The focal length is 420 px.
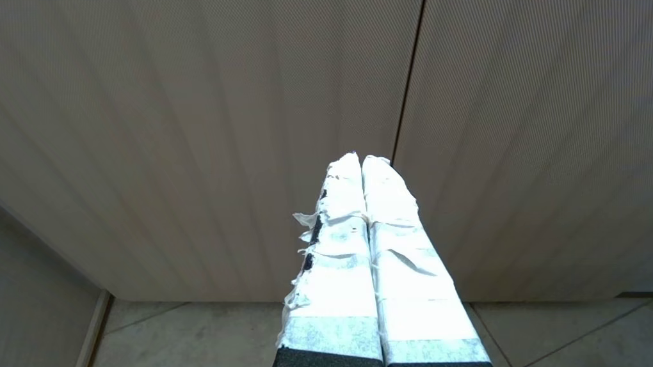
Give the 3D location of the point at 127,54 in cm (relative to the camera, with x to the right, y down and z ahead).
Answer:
(-13.9, -9.0, 29.2)

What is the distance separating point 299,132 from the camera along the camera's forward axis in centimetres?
35.6

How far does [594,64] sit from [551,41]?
0.142 feet

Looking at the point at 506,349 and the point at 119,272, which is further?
the point at 506,349

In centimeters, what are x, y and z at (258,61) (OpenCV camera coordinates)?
(-4.7, -8.5, 29.5)

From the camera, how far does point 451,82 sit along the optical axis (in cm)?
31.0

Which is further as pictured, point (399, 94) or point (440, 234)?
point (440, 234)

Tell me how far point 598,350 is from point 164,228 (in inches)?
28.75

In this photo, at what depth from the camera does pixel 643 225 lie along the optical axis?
48.7 centimetres

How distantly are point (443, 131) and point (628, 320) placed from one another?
0.649 meters

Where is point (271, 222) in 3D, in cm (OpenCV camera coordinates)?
(-6.3, 4.5, 47.8)

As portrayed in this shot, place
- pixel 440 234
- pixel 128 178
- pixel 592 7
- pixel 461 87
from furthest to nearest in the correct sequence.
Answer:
pixel 440 234 > pixel 128 178 > pixel 461 87 > pixel 592 7

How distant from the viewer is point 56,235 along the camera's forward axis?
51.5 centimetres

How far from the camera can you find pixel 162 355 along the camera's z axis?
69.8 cm

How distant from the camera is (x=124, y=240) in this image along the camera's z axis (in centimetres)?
52.3

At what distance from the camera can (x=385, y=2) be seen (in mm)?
259

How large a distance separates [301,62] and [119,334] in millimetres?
650

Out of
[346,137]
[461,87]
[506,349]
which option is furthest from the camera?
[506,349]

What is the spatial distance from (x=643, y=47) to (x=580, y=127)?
0.080m

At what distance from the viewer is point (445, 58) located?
0.293 meters

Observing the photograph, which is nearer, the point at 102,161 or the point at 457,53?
the point at 457,53

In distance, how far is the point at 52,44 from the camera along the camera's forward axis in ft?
0.942
